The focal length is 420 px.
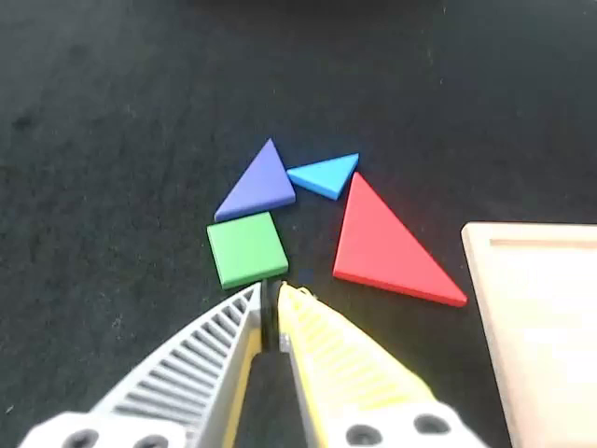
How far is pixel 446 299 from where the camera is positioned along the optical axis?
0.724 feet

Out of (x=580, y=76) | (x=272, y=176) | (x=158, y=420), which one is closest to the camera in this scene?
(x=158, y=420)

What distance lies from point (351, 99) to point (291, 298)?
0.228 meters

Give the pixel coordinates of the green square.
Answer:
[247,249]

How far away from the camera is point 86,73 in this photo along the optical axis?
1.136 ft

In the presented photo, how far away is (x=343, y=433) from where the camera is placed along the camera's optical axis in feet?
0.238

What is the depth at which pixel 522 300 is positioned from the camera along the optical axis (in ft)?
0.730

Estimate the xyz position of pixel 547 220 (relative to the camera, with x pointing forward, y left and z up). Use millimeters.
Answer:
(253, -149, 1)

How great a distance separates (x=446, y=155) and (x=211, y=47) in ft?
0.704

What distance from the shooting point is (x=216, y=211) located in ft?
0.869

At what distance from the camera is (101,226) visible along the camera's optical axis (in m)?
0.262

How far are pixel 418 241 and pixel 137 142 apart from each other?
203 mm

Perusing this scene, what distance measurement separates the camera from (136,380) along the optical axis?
0.282 ft

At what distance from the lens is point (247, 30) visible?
1.209 ft

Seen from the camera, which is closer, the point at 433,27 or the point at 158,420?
the point at 158,420

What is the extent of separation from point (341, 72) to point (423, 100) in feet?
0.221

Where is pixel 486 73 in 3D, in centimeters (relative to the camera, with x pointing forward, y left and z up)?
(32.6, -14.5, 11.5)

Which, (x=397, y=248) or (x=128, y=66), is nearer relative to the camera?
(x=397, y=248)

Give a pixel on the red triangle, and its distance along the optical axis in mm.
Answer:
(386, 247), 236 mm
